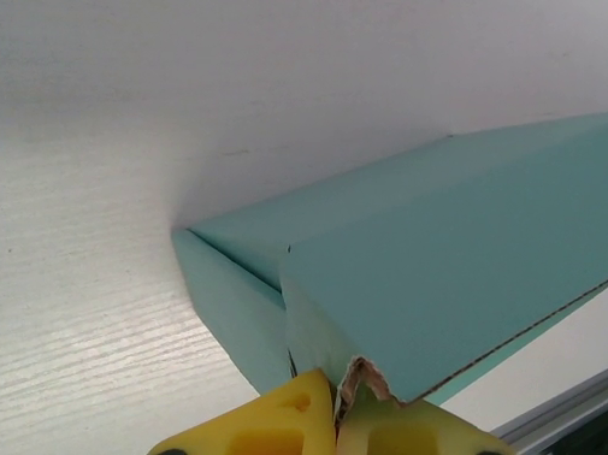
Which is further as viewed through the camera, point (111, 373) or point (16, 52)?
point (111, 373)

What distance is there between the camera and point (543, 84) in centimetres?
26.4

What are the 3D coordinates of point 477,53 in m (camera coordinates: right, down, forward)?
(0.089, -0.089, 0.235)

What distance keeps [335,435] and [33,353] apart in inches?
5.59

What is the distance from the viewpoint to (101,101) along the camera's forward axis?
0.162 meters

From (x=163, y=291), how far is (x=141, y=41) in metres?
0.092

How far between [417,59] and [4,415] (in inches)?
8.65

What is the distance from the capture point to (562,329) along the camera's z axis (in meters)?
0.325

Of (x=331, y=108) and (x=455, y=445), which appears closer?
(x=455, y=445)

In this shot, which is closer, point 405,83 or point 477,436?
point 477,436

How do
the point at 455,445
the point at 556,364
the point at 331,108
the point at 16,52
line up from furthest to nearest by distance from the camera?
the point at 556,364 → the point at 331,108 → the point at 16,52 → the point at 455,445

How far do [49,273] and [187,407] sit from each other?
0.079 meters

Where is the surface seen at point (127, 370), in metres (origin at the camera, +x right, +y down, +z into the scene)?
(-0.068, 0.055, 0.186)

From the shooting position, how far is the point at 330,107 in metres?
0.203

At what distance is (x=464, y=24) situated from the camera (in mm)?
227

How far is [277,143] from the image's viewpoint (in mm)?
195

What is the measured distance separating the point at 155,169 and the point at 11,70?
52 mm

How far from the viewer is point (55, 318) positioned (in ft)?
0.559

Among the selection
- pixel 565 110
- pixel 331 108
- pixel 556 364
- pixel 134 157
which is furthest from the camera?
pixel 556 364

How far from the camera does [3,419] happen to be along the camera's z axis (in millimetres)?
170

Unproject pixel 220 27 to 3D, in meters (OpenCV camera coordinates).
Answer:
(-0.031, -0.074, 0.175)

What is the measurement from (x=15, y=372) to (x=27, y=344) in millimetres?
10

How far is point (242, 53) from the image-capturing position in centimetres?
18.1
